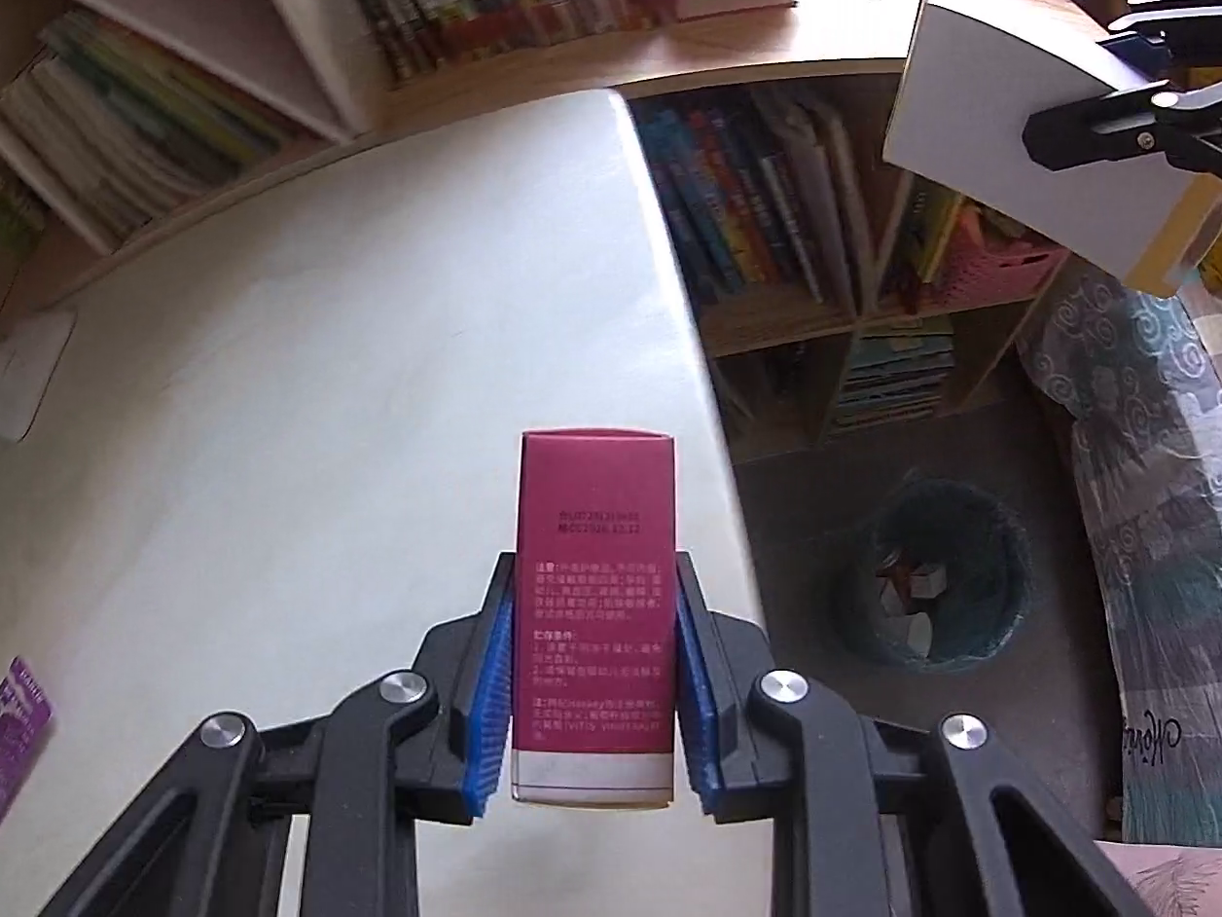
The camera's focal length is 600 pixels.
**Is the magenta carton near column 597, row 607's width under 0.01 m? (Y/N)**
N

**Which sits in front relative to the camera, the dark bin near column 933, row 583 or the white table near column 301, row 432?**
white table

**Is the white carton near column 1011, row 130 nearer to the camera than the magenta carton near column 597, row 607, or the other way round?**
magenta carton

